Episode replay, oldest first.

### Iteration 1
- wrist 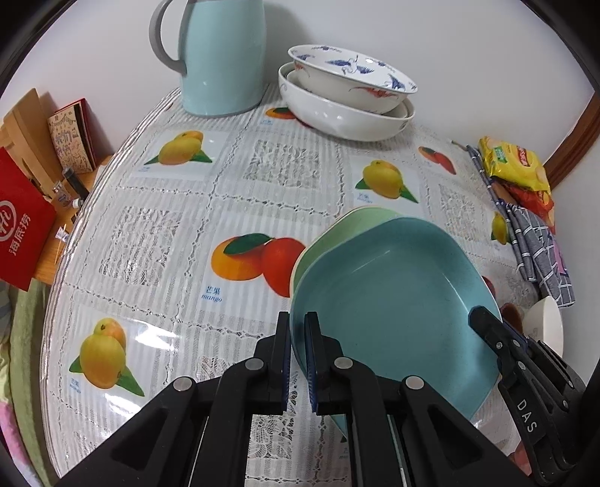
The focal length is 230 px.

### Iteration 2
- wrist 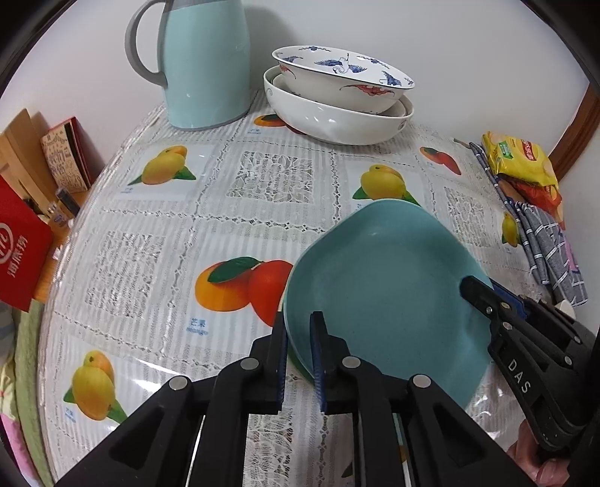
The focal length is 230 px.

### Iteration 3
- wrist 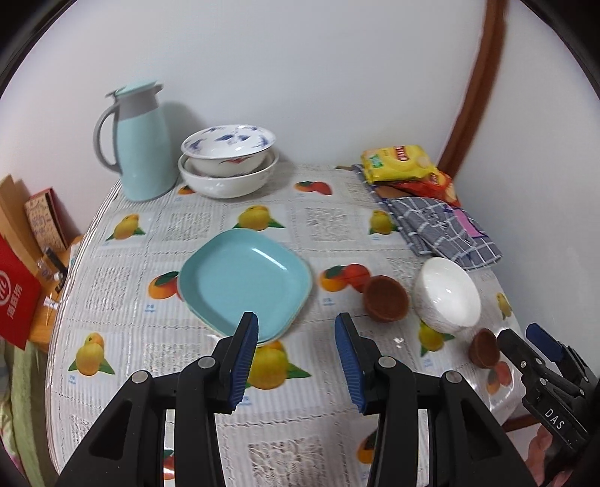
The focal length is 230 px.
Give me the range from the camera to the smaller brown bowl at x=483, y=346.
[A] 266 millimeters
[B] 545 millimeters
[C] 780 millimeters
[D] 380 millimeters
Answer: A
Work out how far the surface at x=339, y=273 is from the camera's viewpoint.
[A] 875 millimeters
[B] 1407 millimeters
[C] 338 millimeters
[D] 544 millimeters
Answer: C
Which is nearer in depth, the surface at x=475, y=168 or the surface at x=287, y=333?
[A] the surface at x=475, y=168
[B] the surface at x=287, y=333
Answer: B
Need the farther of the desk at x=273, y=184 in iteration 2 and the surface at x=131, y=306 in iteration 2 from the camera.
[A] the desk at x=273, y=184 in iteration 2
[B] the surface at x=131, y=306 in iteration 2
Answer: A
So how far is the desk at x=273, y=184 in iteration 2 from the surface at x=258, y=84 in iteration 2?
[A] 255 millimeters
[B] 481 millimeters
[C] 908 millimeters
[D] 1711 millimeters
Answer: A
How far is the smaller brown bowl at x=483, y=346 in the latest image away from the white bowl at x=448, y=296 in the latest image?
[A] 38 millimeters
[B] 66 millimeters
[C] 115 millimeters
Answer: C
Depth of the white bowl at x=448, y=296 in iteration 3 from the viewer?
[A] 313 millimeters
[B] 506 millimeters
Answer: A
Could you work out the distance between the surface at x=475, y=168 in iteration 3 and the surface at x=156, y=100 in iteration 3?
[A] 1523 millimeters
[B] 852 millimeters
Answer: B
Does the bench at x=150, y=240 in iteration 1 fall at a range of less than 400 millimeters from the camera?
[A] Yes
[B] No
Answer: A
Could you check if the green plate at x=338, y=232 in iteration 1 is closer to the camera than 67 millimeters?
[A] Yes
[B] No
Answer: B
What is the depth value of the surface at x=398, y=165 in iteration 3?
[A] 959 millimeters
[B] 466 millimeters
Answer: B
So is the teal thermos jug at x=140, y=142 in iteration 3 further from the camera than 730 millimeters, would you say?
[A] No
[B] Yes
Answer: A
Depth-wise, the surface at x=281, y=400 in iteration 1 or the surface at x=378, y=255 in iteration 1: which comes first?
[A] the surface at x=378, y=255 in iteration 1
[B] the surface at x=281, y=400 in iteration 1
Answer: B
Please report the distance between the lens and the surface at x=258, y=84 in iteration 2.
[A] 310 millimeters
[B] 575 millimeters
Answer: A
